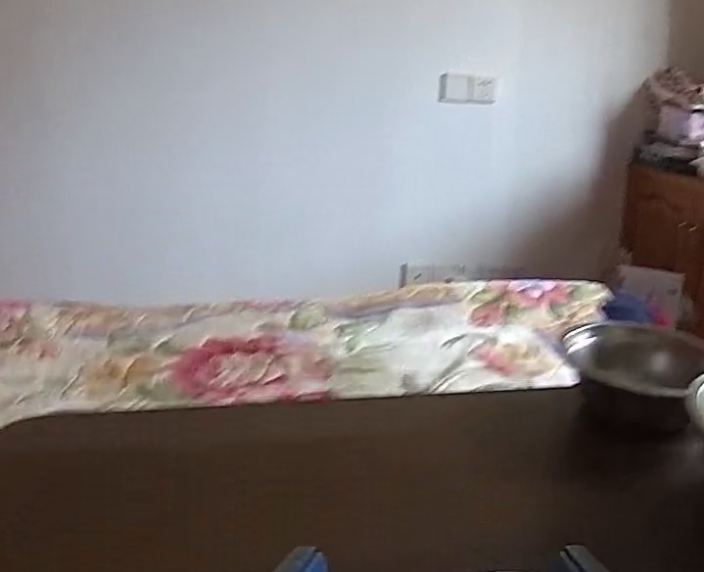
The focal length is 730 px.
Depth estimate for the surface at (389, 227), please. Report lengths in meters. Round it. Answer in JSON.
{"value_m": 2.2}

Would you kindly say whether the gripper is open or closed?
It is open

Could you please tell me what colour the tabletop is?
Dark brown

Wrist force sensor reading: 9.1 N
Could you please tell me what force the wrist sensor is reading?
9.1 N

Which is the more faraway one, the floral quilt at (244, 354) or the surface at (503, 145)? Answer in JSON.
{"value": "surface at (503, 145)"}

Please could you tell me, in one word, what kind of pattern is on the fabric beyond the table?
Floral

